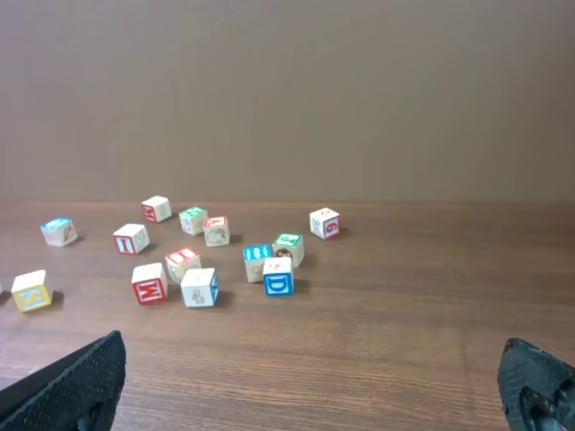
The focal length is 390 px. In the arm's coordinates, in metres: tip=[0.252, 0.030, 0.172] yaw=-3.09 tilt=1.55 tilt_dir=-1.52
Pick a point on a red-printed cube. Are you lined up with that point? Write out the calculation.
Red-printed cube: at (150, 284)
Spot straight below the gripper: below the image
Offset right in the image ≈ -0.187 m
Offset up in the image ≈ 0.275 m
Image right, in the arm's axes = (cos(yaw), sin(yaw)) = (cos(-3.09), sin(-3.09)) = (-0.999, -0.052)
Image up, in the arm's axes = (-sin(yaw), cos(yaw)) = (0.052, -0.999)
Move = offset right * image right + offset up * image up = -0.187 * (-0.999, -0.052) + 0.275 * (0.052, -0.999) = (0.201, -0.265) m
New position = tip + move = (0.252, 0.030) + (0.201, -0.265) = (0.453, -0.235) m
Distance to move = sqrt(0.201^2 + (-0.265)^2) = 0.333 m
Lined up (within 0.02 m)? 0.333 >= 0.02, so no
